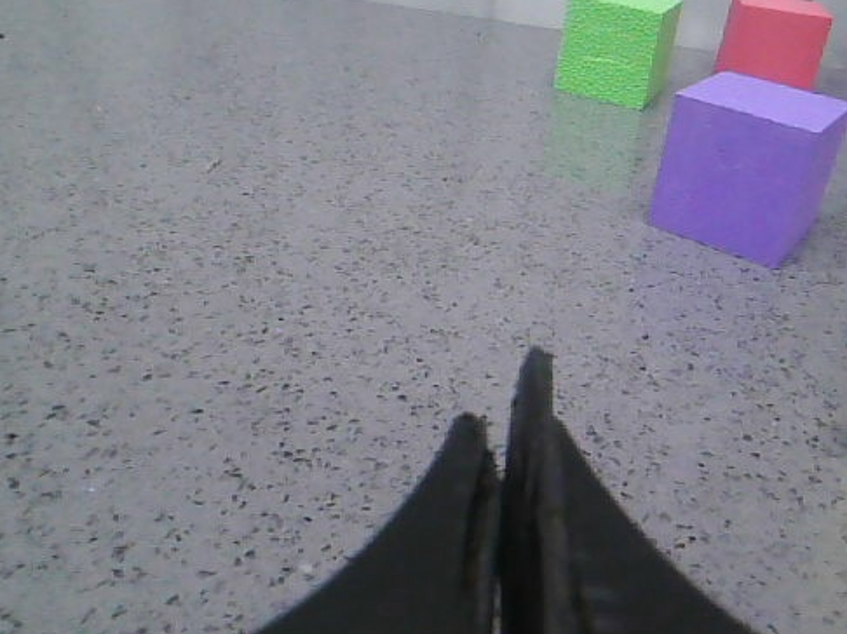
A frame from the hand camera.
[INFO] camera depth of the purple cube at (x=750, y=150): 0.341 m.
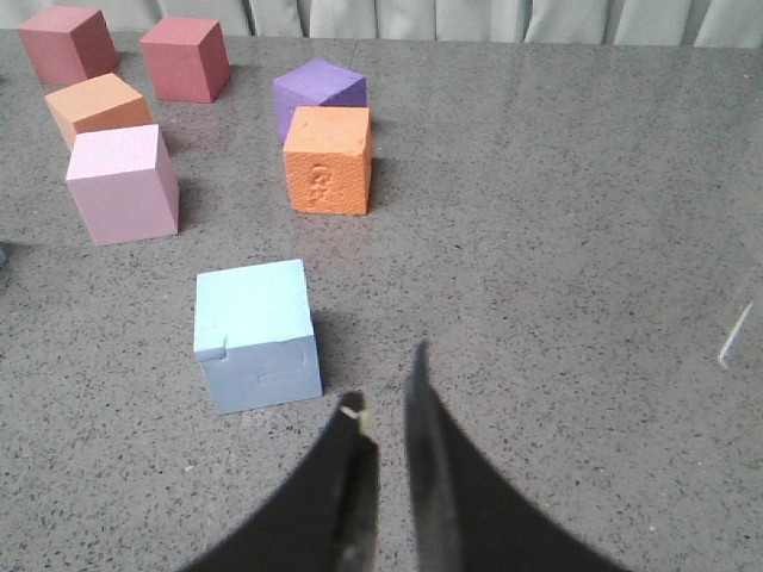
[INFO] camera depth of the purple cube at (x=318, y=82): 0.499 m.
